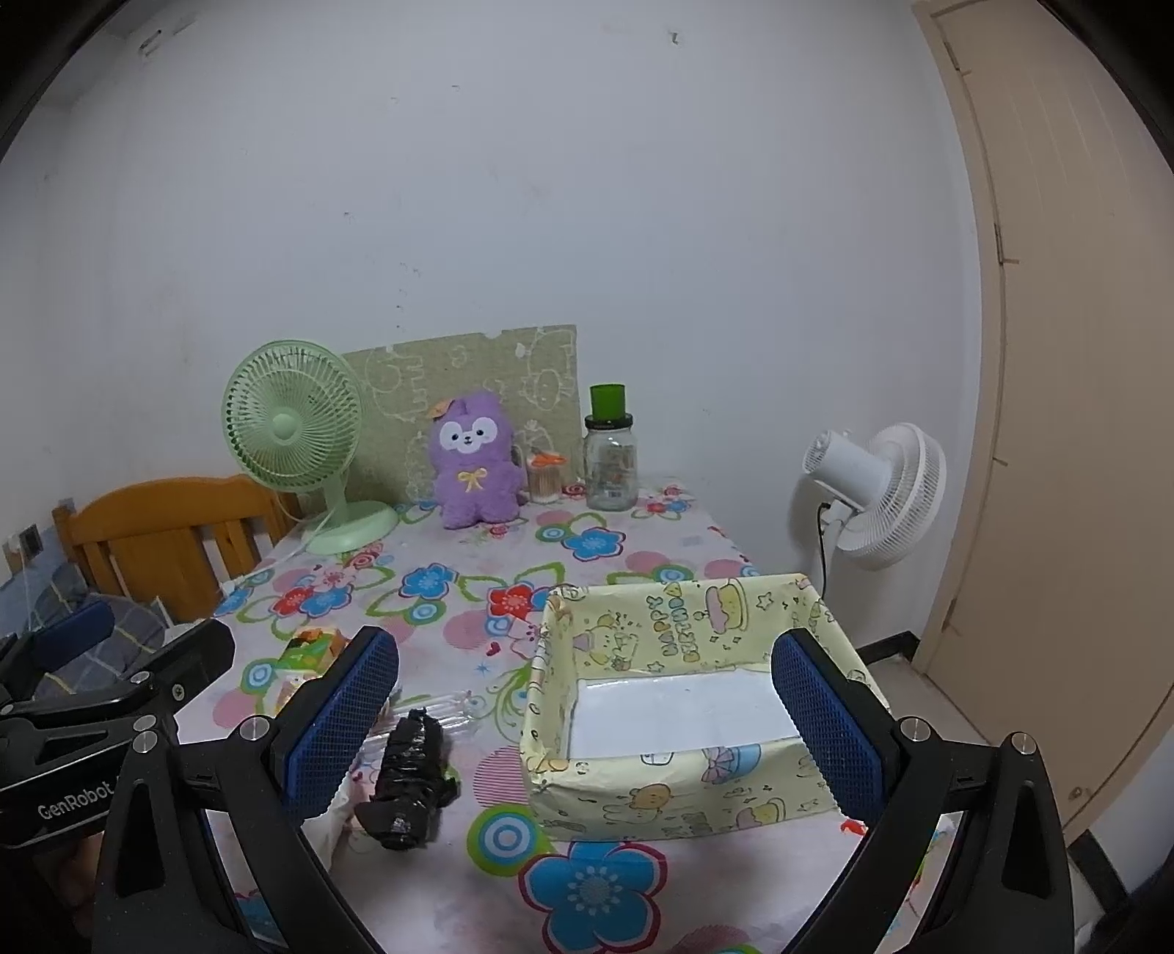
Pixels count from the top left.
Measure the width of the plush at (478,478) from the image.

12.1cm.

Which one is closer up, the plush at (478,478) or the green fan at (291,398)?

The green fan.

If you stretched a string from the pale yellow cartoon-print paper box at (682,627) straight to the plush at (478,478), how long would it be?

42.0cm.

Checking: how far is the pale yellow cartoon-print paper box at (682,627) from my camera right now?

32.2cm.

